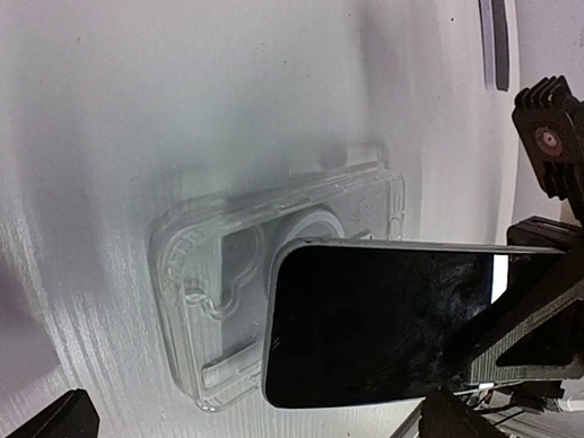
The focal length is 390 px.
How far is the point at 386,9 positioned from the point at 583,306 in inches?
7.43

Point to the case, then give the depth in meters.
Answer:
(206,295), 0.137 meters

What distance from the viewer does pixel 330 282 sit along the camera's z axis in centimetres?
13.3

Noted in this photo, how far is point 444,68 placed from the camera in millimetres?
266

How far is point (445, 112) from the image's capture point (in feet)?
0.91

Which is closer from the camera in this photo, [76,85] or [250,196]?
[76,85]

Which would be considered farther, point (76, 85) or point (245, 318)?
point (245, 318)

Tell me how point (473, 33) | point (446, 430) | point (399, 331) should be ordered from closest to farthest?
point (446, 430)
point (399, 331)
point (473, 33)

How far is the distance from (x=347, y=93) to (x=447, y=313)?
110 mm

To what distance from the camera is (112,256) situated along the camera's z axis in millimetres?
107

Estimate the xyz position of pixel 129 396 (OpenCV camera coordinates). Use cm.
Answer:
(-5.6, 6.3, 11.8)

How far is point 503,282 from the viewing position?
0.14 meters

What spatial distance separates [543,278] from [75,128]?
18.6 cm

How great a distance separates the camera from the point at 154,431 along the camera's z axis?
12.8 centimetres

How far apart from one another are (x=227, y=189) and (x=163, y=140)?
31 millimetres

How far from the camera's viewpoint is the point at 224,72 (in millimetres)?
126

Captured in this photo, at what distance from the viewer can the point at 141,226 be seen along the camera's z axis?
113mm

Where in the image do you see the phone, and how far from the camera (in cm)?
(381, 323), 13.9 cm

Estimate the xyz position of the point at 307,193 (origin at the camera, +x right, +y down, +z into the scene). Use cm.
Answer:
(0.7, -1.1, 16.9)
